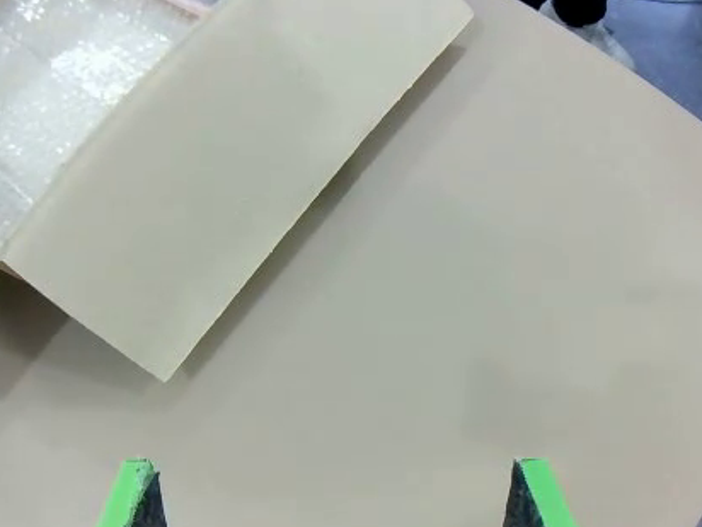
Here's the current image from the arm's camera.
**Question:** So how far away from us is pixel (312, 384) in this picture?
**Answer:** roughly 0.387 meters

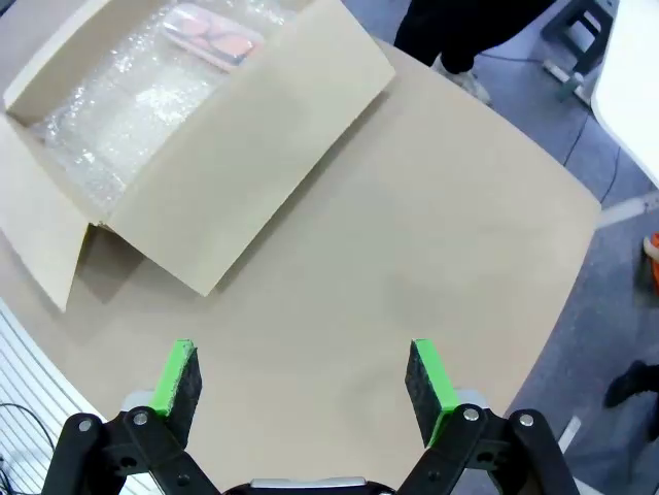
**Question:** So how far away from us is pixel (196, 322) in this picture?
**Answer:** roughly 0.384 meters

